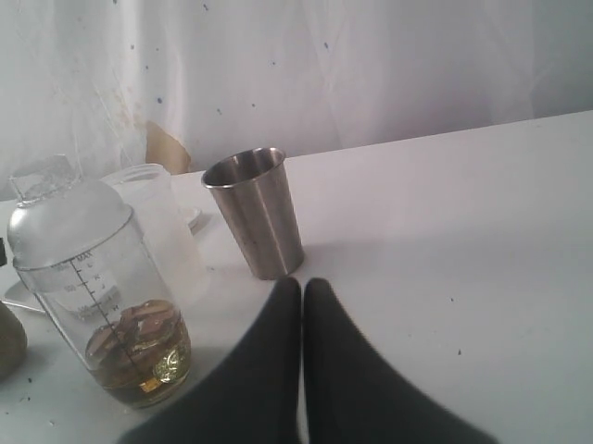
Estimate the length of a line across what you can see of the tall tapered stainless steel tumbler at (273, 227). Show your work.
True span ~ 13.8 cm
Edges: (236, 154), (294, 269)
Span in pixels = sqrt((294 - 236)**2 + (269 - 154)**2) = 129 px
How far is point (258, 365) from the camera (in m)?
0.08
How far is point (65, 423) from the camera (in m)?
0.38
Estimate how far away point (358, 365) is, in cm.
7.7
